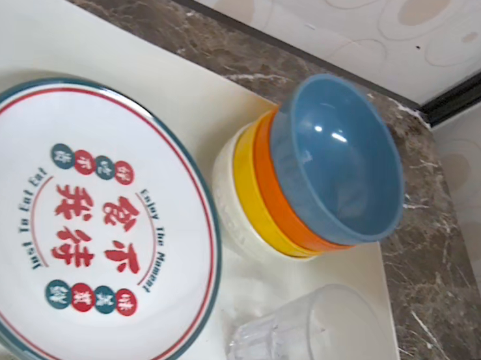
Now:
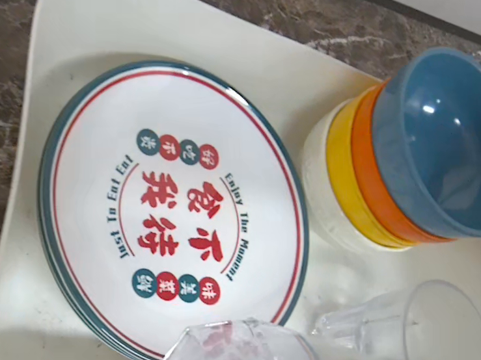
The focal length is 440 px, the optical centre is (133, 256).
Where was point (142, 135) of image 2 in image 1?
[56, 149]
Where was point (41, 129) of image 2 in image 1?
out of view
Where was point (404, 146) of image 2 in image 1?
[299, 161]
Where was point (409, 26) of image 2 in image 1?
[308, 68]
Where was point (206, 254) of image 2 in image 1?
[123, 266]
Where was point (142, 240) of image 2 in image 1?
[56, 251]
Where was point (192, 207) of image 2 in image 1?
[108, 220]
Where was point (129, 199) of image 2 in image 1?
[43, 211]
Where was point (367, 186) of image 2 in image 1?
[269, 197]
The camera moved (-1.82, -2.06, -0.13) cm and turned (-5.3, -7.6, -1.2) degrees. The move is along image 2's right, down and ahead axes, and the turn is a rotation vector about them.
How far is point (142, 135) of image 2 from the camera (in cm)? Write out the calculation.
In image 1: (56, 149)
Lens distortion: small, but non-square pixels can throw off triangulation
Depth by eye: about 30.9 cm
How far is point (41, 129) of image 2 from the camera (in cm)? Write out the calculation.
In image 1: out of view, so can't triangulate
Depth by eye: about 26.9 cm
